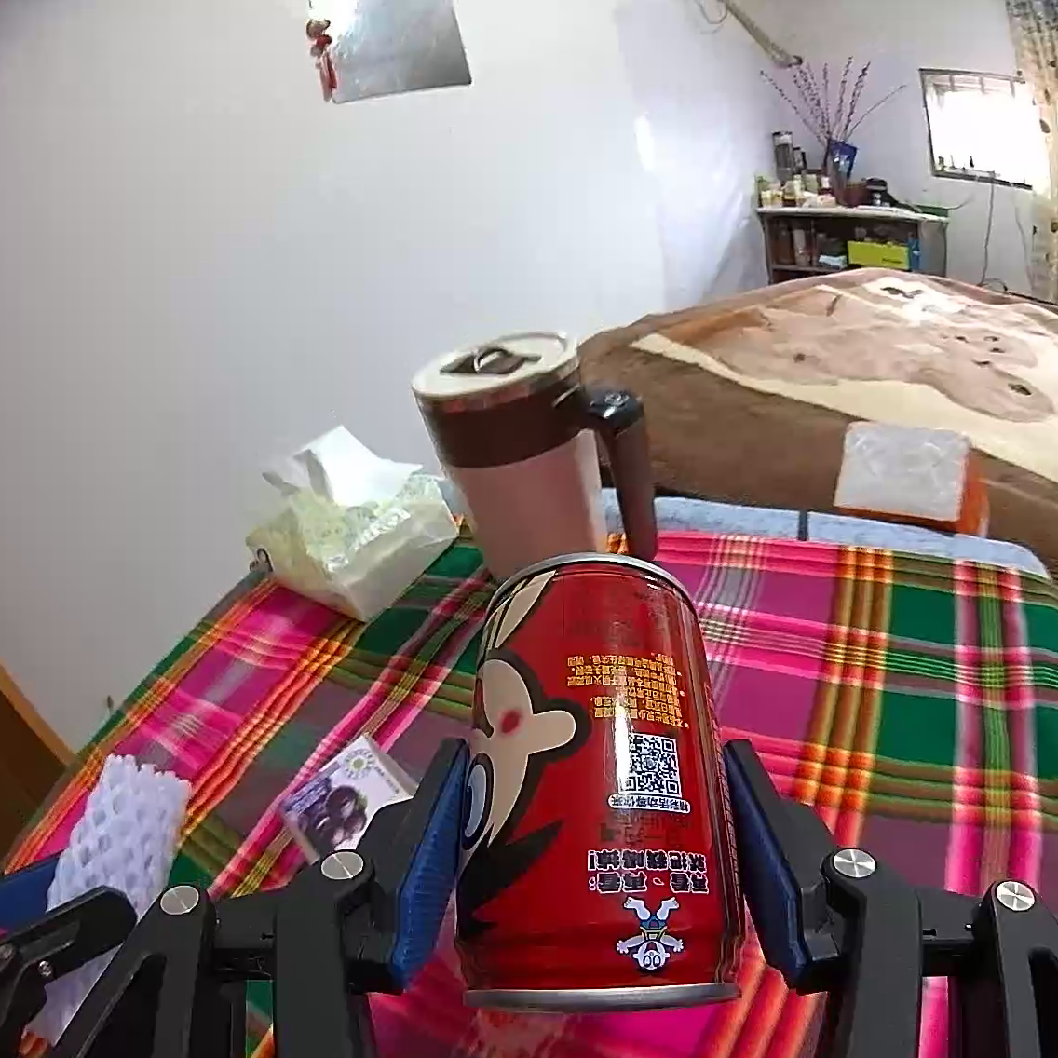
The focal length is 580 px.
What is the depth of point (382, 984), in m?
0.064
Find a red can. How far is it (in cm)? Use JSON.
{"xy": [600, 896], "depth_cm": 7.9}
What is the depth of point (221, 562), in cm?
109.0
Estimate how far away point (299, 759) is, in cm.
25.9
